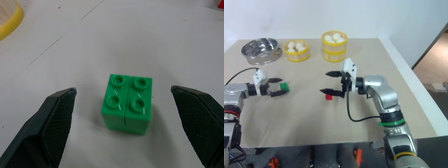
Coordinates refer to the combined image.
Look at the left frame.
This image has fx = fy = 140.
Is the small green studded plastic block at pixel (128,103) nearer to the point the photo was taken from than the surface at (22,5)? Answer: yes
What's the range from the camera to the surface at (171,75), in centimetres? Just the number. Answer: 13.2
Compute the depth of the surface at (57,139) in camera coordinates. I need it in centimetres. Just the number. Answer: 6.8
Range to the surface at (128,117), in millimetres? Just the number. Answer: 85
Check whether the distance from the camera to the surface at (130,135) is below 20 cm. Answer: yes
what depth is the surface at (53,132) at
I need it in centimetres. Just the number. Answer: 6.4
